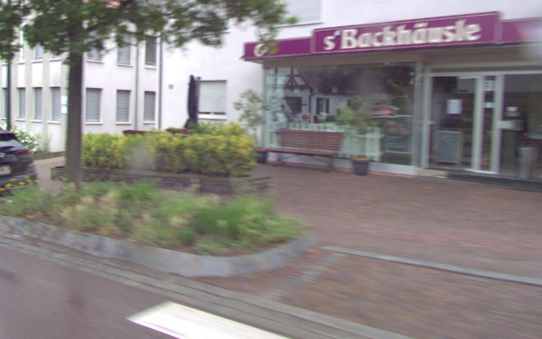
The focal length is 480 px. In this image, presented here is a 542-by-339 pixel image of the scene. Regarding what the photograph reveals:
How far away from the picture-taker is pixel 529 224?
7250 mm

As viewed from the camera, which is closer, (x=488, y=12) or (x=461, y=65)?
(x=488, y=12)

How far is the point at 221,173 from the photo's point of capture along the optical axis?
10333 mm

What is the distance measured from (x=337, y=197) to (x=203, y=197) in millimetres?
2506

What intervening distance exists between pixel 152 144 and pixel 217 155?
68.7 inches

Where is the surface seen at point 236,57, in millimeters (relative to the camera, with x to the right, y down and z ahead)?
(-1065, -3335, 14586)

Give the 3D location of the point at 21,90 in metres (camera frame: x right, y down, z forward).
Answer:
(-12.22, -3.69, 21.86)

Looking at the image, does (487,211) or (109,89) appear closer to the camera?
(487,211)

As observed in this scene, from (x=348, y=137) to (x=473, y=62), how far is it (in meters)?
3.13

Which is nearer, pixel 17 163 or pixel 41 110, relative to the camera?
pixel 17 163

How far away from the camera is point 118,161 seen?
12.0 metres

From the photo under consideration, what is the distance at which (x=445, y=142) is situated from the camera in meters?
14.4

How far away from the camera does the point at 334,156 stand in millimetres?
12730

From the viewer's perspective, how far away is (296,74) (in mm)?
15766

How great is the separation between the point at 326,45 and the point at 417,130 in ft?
9.22

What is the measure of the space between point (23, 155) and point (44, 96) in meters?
13.5

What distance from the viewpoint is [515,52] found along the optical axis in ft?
35.9

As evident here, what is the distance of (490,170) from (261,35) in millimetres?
6511

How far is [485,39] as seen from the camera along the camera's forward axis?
33.2 feet

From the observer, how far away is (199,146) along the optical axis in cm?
1034

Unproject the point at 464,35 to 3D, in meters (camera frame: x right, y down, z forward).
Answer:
(3.82, -2.63, 10.27)

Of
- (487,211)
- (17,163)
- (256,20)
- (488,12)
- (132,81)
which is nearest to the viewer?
(256,20)

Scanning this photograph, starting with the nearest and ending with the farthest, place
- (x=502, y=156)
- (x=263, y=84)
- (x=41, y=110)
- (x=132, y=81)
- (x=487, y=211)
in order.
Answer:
(x=487, y=211), (x=502, y=156), (x=263, y=84), (x=41, y=110), (x=132, y=81)
